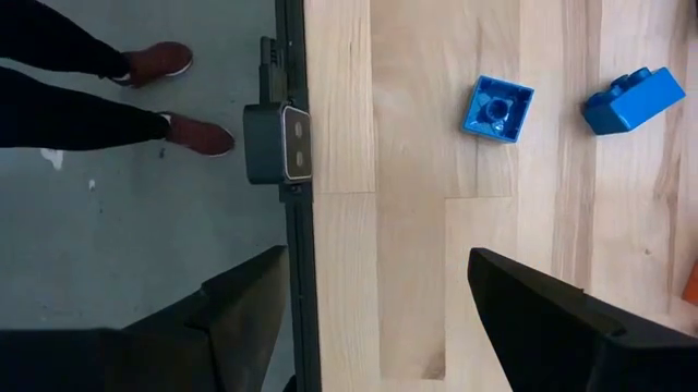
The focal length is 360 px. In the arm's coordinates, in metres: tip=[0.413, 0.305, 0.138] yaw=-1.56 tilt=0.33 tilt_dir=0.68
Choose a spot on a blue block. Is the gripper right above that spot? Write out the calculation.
Blue block: at (498, 109)
Where the gripper would land: (410, 205)
Gap right in the picture ≈ 0.052 m
Gap up in the picture ≈ 0.061 m
Picture right, in the arm's axes = (cos(yaw), sin(yaw)) = (cos(-1.56), sin(-1.56)) = (0.011, -1.000)
Picture up, in the arm's axes = (-sin(yaw), cos(yaw)) = (1.000, 0.011)
Move = gap right × picture right + gap up × picture up = 0.052 × (0.011, -1.000) + 0.061 × (1.000, 0.011) = (0.062, -0.051) m
Goal = tip + move = (0.413, 0.305) + (0.062, -0.051) = (0.475, 0.254) m
Length of the move = √(0.062² + (-0.051)²) = 0.080 m
Lined up (within 0.02 m)? 0.080 ≥ 0.02, so no
